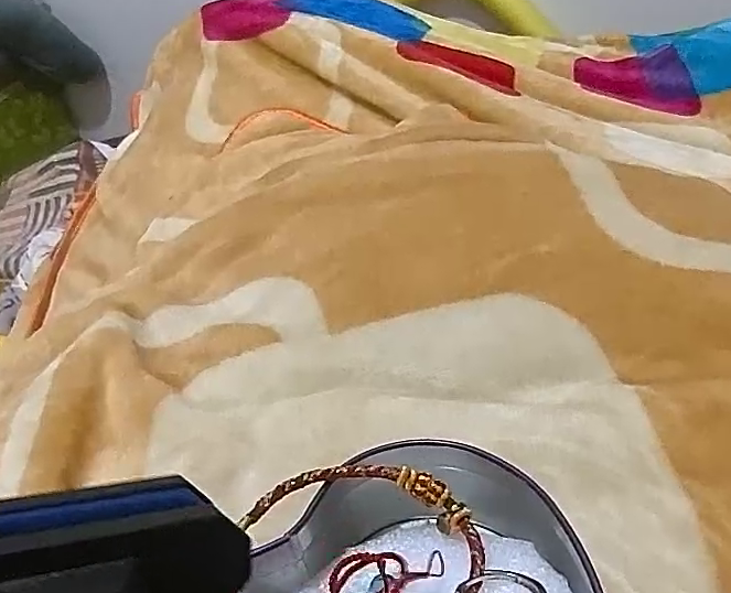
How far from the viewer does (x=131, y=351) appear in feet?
0.93

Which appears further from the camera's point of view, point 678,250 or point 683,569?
point 678,250

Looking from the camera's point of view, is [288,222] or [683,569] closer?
[683,569]

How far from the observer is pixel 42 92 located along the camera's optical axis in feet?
5.26

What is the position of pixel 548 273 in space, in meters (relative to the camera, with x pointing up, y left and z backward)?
(0.010, -0.066, -0.245)

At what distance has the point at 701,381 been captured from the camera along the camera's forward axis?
19.7 centimetres

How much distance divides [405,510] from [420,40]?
1.821 ft

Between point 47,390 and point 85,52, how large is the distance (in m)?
1.60

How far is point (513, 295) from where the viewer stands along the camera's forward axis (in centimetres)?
24.2

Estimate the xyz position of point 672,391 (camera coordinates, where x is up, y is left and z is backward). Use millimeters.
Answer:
(-27, -96, -197)

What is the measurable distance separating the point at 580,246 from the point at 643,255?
0.080 feet

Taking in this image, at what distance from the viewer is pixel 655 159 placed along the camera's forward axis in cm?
46.5

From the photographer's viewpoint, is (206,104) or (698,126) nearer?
(698,126)

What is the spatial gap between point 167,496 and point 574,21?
1350mm

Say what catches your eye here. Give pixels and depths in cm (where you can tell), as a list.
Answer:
- heart-shaped grey metal tin [557, 534]: 14.1 cm
- red-and-gold braided cord bracelet [347, 480]
- tan patterned blanket [578, 298]: 23.5 cm

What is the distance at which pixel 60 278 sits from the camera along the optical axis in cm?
55.7

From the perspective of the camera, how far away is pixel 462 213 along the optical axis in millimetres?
278

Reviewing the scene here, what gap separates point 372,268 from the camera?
0.885 ft
